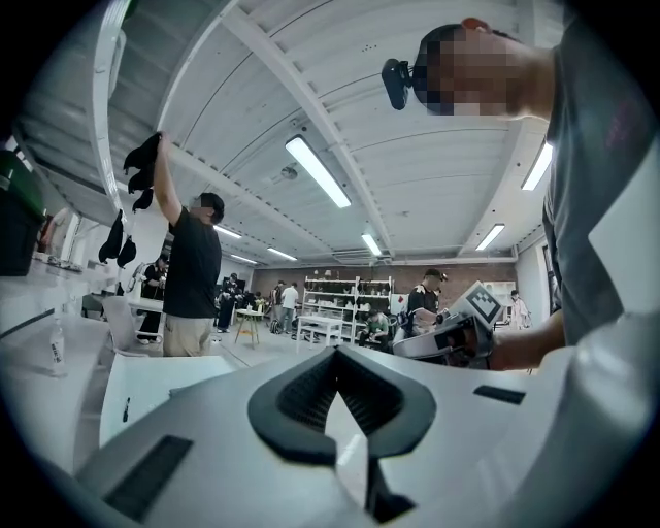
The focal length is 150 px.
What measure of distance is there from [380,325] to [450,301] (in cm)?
220.7

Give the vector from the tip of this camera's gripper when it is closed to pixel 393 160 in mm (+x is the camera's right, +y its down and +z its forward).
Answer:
(758, -1389, 1542)

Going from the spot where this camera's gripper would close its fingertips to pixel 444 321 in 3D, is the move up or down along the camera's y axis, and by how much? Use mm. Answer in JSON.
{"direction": "down", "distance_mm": 41}

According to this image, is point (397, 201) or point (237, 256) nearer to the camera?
point (397, 201)

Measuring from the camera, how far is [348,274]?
4830mm

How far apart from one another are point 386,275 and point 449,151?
11.458ft

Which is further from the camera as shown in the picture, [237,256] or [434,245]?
[237,256]

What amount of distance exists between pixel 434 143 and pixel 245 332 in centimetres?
445.2

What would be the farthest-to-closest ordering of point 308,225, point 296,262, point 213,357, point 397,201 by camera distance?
point 296,262 → point 308,225 → point 397,201 → point 213,357

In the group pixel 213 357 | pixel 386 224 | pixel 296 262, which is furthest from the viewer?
pixel 296 262

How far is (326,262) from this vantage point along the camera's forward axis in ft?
16.480

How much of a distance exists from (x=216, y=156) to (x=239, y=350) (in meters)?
3.258

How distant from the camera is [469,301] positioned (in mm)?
183

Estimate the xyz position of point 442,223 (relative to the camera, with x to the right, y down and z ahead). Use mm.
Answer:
(2291, -903, 2764)

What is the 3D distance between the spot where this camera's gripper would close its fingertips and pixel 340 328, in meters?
3.171

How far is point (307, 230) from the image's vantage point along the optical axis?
3.927 meters

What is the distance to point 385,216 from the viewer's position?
9.490ft

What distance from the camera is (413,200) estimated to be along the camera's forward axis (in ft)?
7.603

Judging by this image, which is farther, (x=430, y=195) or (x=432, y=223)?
(x=432, y=223)

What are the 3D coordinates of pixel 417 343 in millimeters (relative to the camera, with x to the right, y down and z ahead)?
(118, 107, 187)

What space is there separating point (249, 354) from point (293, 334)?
1.999 meters

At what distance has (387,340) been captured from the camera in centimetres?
295.7

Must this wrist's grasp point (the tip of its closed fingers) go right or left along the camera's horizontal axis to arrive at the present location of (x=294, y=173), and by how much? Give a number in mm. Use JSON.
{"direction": "left", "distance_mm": 440}

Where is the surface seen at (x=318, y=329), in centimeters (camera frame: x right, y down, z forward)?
(-28.9, 129.3, 305.8)

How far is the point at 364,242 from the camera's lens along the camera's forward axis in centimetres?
427.9

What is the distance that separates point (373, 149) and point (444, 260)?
364.2 cm

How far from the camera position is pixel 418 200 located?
2290 millimetres
